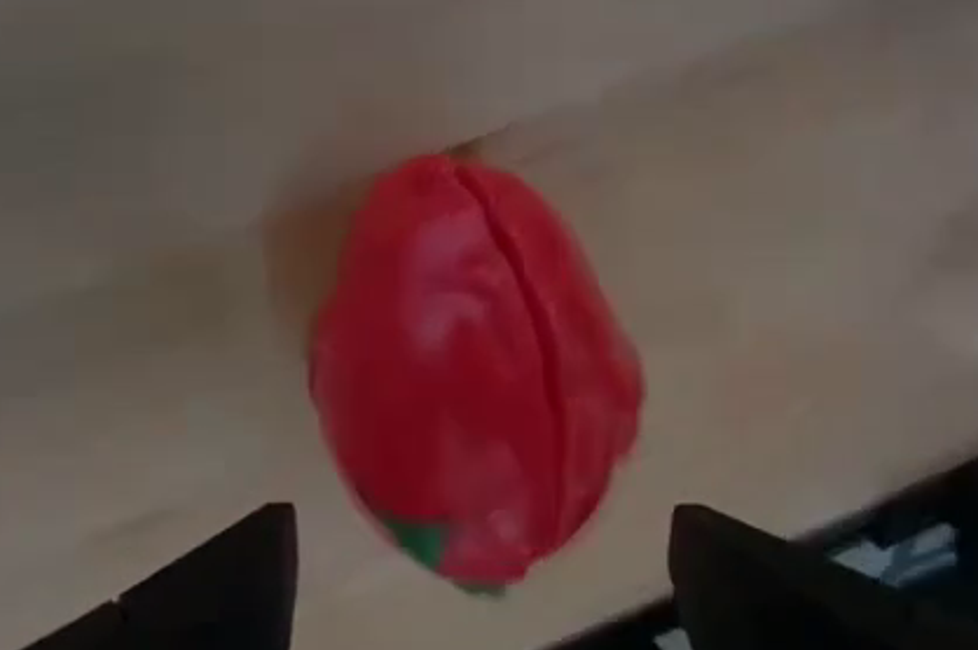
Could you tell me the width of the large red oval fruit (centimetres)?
4.1
